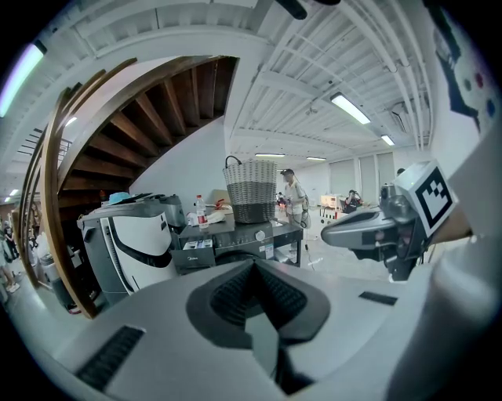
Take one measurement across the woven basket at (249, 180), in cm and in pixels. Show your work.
Real span ≈ 33.4 cm
Edge pixels: (227, 189), (275, 191)
Span in the image = √((275 - 227)² + (191 - 189)²) = 48 px
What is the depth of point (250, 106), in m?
1.80
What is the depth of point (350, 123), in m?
2.05
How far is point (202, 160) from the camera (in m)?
1.90
